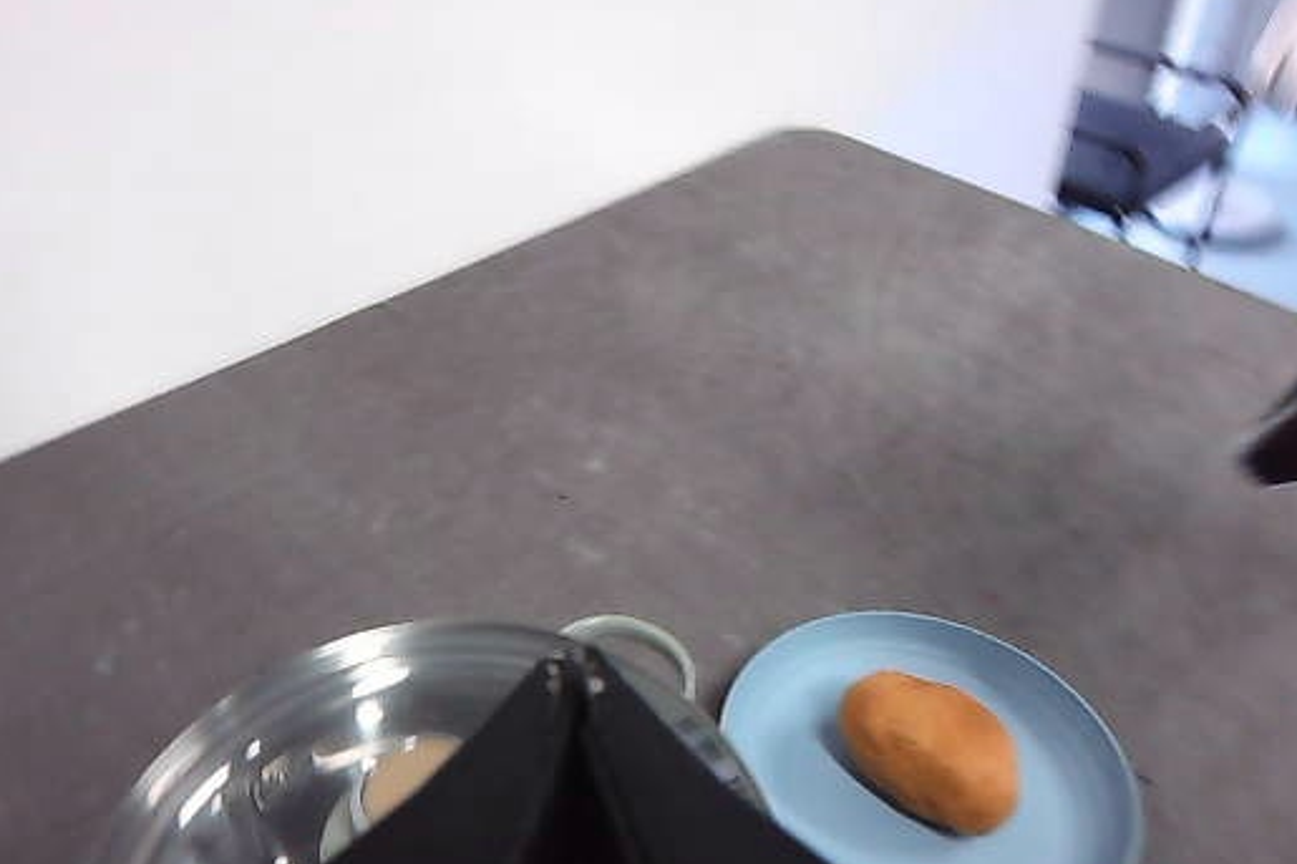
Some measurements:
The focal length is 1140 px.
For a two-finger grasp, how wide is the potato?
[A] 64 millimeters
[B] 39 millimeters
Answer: A
